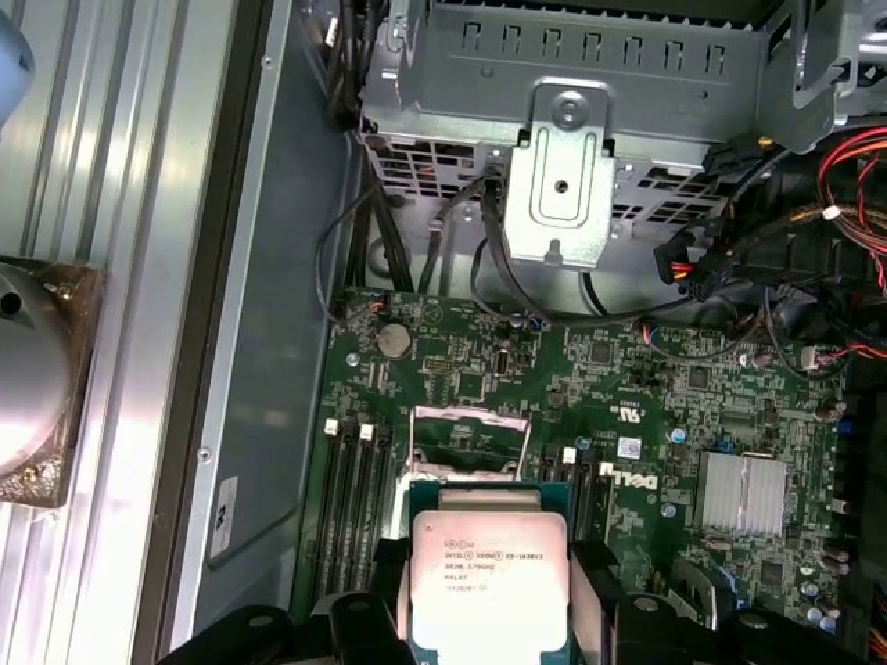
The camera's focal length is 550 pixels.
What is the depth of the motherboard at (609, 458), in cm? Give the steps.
Physical span ~ 30.4 cm
Edge pixels: (313, 451), (833, 465)
Span in the image = sqrt((833 - 313)**2 + (465 - 451)**2) = 520 px
Depth = focal length * physical span / span in the image = 550 * 30.4 / 520 = 32.2 cm
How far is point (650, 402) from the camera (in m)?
0.322
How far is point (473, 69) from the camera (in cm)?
25.7
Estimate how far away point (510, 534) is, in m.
0.146
